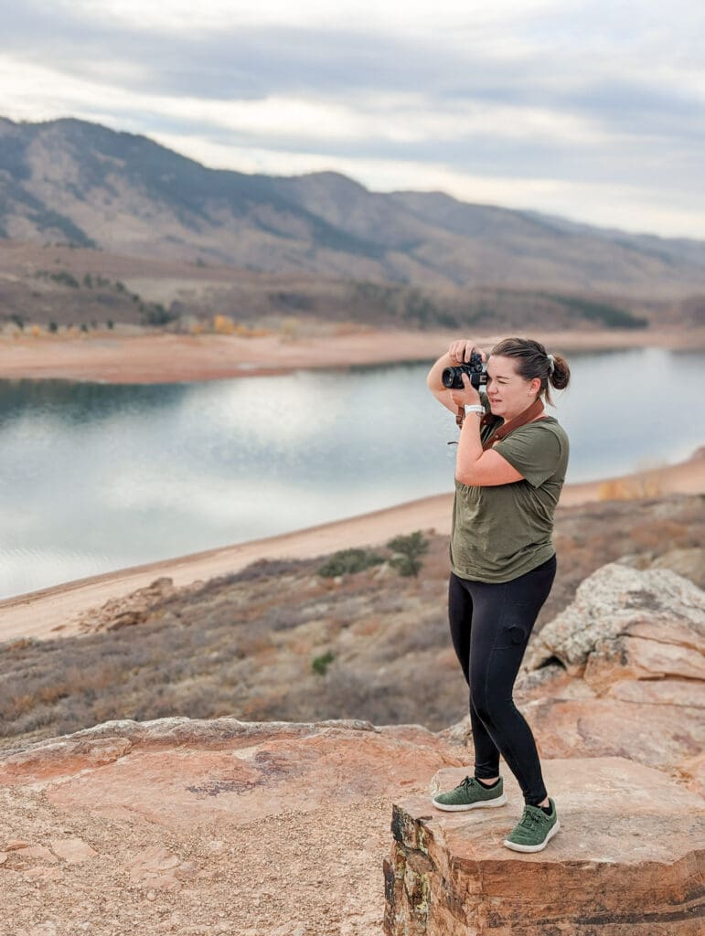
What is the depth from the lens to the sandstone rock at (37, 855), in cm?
384.6
